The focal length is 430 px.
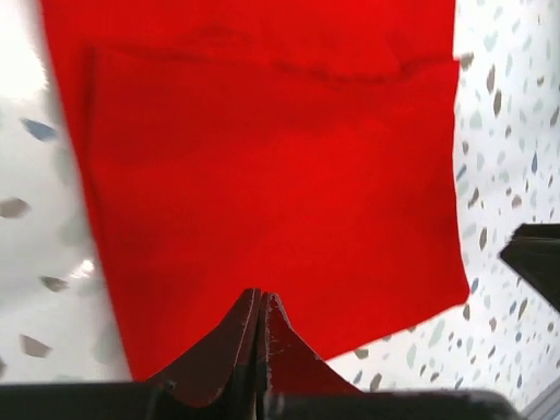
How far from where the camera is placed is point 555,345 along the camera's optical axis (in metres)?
0.557

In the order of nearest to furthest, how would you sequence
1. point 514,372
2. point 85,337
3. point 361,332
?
1. point 85,337
2. point 361,332
3. point 514,372

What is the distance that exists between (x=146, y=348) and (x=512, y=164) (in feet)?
1.162

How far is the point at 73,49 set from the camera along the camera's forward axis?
16.3cm

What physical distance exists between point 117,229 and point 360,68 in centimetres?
15.7

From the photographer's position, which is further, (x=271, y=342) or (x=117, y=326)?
(x=117, y=326)

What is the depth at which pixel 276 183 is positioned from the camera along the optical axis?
225 mm

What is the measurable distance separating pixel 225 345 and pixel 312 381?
26 mm

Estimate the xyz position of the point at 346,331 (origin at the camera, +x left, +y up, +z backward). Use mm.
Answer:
(-43, -78, -272)

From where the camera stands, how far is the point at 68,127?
16.7cm

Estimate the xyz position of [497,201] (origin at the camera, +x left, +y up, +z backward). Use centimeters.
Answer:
(-19.9, 0.8, -38.7)

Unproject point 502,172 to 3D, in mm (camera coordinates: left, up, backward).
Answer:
(-202, 34, -383)

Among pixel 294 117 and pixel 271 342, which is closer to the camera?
pixel 271 342

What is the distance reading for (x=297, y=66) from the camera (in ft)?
0.717

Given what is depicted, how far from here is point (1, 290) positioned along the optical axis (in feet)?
0.544

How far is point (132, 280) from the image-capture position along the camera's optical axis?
0.191 metres

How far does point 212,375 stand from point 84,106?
13.3cm

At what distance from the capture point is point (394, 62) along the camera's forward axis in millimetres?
257

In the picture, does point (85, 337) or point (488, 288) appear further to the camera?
point (488, 288)

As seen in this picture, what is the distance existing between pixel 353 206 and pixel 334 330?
79 millimetres

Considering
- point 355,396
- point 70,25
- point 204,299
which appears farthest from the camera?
point 204,299

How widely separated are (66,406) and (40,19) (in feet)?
0.554

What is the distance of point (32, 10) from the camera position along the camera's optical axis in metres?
0.157
